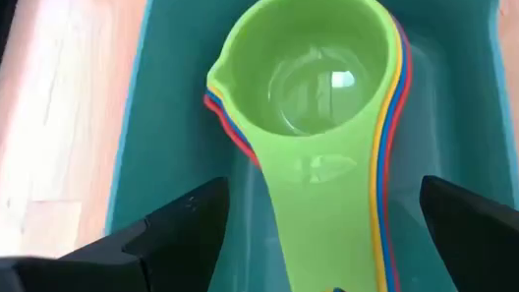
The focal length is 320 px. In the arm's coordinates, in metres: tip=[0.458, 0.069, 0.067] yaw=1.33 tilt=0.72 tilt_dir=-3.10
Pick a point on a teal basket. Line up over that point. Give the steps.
Teal basket: at (454, 143)
Going straight down, the gripper lands at: (325, 196)
Gap right in the picture: about 0.057 m
Gap up in the picture: about 0.032 m
Picture right, in the arm's axes = (cos(yaw), sin(yaw)) = (cos(1.33), sin(1.33)) = (0.238, 0.971)
Picture up, in the arm's axes = (-sin(yaw), cos(yaw)) = (-0.971, 0.238)
Move = gap right * picture right + gap up * picture up = 0.057 * (0.238, 0.971) + 0.032 * (-0.971, 0.238) = (-0.018, 0.063) m
Goal = tip + move = (0.458, 0.069) + (-0.018, 0.063) = (0.440, 0.132) m
Distance to move = sqrt((-0.018)^2 + 0.063^2) = 0.066 m
Lined up before the move (within 0.02 m)? 0.066 >= 0.02, so no
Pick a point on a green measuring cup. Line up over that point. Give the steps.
Green measuring cup: at (304, 74)
Going straight down, the gripper lands at: (325, 196)
Gap right in the picture: about -0.011 m
Gap up in the picture: about 0.062 m
Picture right, in the arm's axes = (cos(yaw), sin(yaw)) = (cos(1.33), sin(1.33)) = (0.238, 0.971)
Picture up, in the arm's axes = (-sin(yaw), cos(yaw)) = (-0.971, 0.238)
Move = gap right * picture right + gap up * picture up = -0.011 * (0.238, 0.971) + 0.062 * (-0.971, 0.238) = (-0.063, 0.004) m
Goal = tip + move = (0.458, 0.069) + (-0.063, 0.004) = (0.395, 0.073) m
Distance to move = sqrt((-0.063)^2 + 0.004^2) = 0.063 m
Lined up before the move (within 0.02 m)? 0.063 >= 0.02, so no
